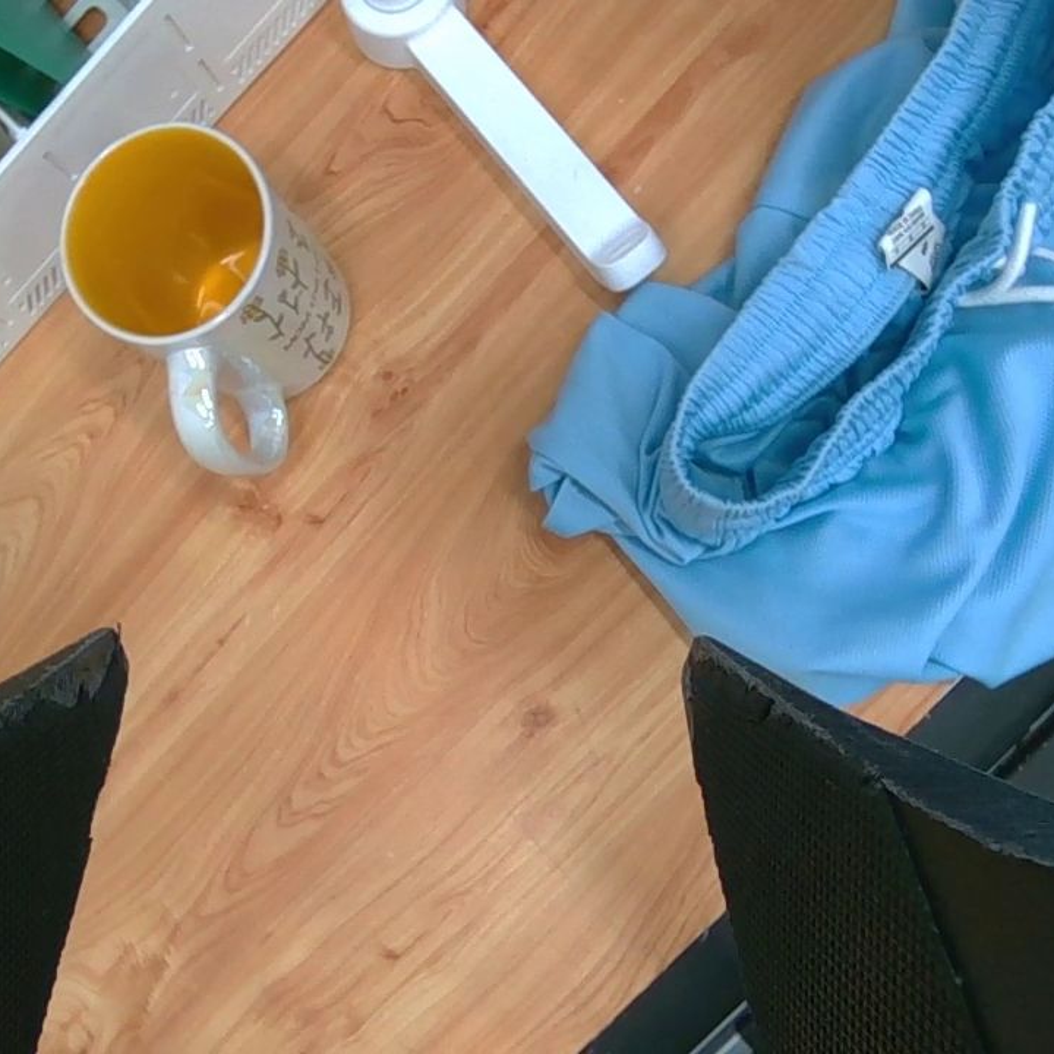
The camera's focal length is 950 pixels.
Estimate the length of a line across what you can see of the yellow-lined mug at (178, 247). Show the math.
Physical size ≈ 12.8 cm
Edge pixels: (105, 149), (289, 395)
Size in the image = √((289 − 105)² + (395 − 149)²) = 307 px
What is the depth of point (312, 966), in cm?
45.0
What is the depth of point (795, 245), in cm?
36.3
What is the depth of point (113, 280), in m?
0.387
